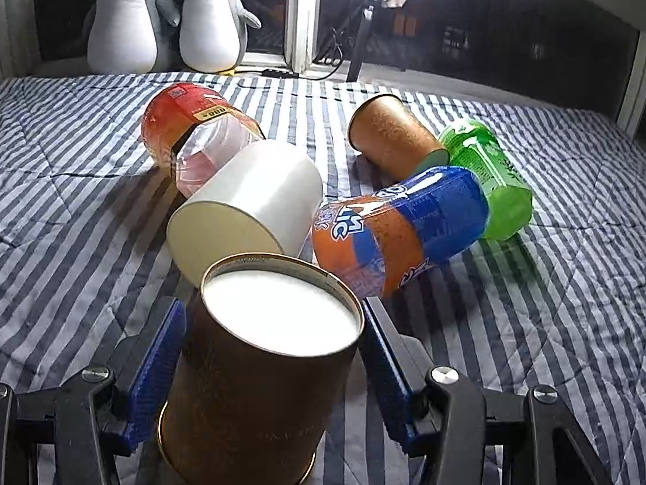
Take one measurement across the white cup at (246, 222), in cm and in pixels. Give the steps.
Physical span: about 11.2 cm
Edge pixels: (186, 279), (312, 162)
Span in pixels = sqrt((312 - 186)^2 + (279 - 162)^2) = 172 px
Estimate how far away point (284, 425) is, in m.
0.095
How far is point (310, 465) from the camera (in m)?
0.131
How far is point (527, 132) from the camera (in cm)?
47.1
